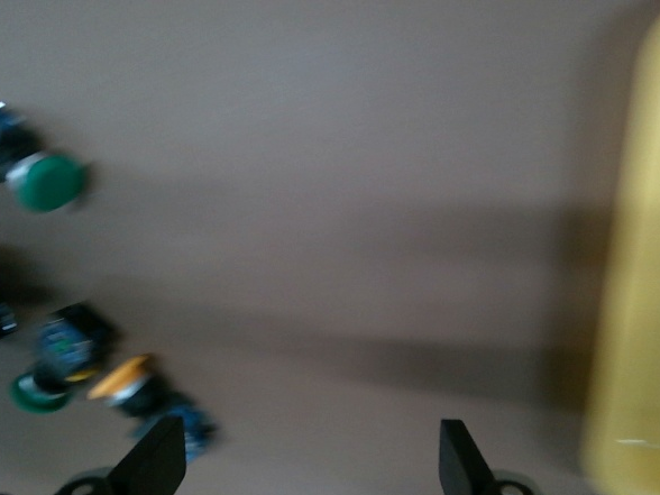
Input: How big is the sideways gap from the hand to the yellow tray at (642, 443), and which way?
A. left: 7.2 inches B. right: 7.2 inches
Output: B. right: 7.2 inches
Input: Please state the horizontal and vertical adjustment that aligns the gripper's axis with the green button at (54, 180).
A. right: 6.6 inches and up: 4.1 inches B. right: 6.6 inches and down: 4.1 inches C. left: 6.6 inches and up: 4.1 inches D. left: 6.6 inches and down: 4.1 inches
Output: C. left: 6.6 inches and up: 4.1 inches
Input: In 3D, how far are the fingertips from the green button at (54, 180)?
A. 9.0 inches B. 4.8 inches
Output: A. 9.0 inches
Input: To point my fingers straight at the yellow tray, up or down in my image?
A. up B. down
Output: B. down
